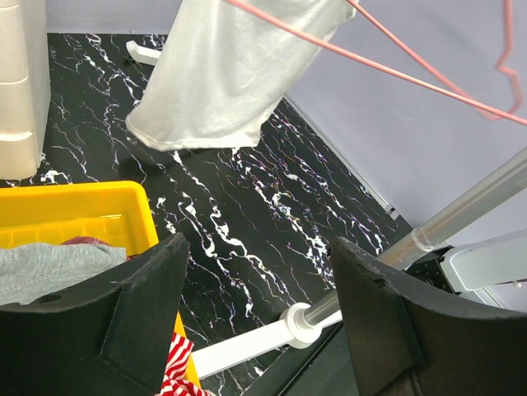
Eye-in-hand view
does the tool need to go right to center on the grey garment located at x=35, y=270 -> Nope.
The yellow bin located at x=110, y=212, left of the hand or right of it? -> Left, I think.
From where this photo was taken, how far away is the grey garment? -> Depth: 18 centimetres.
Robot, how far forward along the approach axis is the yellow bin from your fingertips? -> 19 centimetres in the pointing direction.
